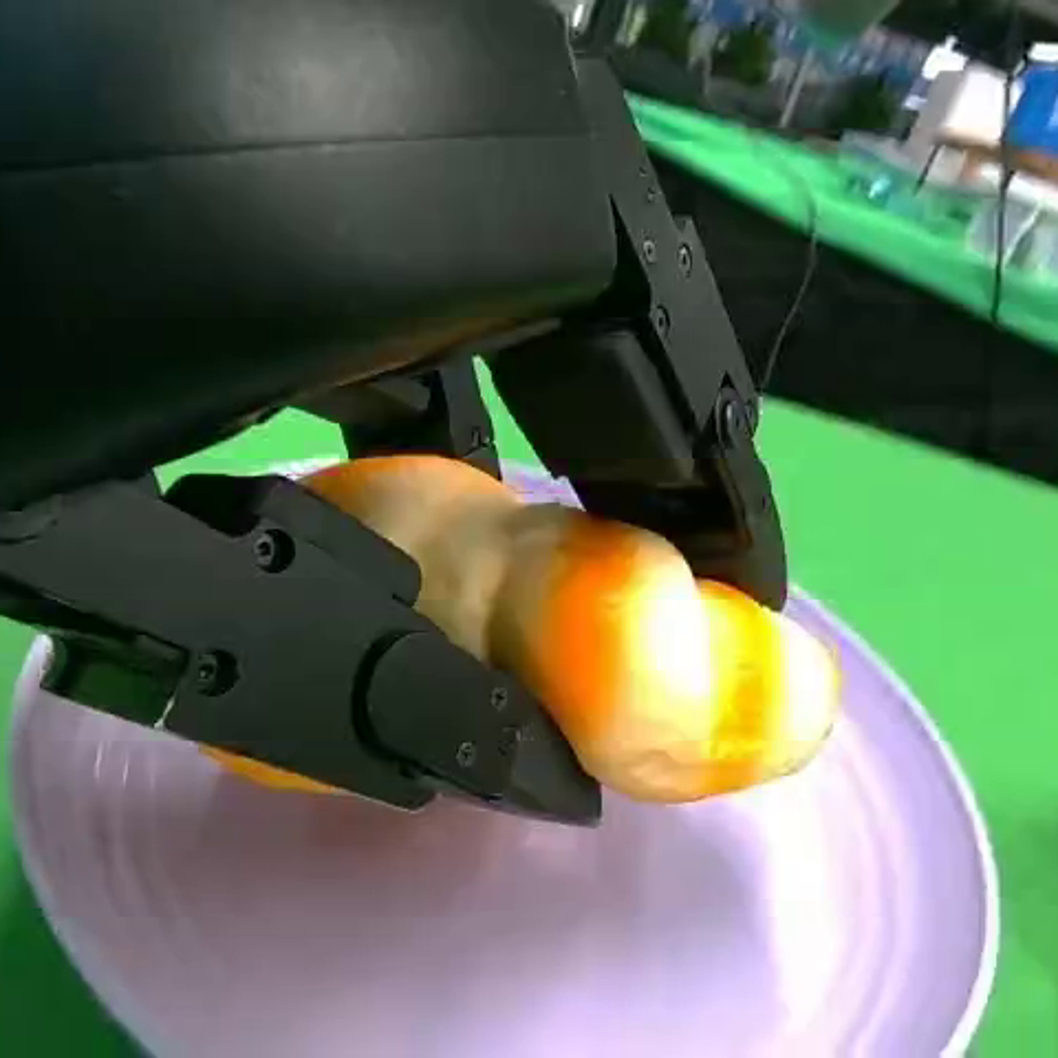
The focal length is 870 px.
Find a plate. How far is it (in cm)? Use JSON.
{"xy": [799, 926], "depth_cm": 18.1}
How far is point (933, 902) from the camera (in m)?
0.181
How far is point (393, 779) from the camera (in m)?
0.099
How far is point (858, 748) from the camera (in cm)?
22.6
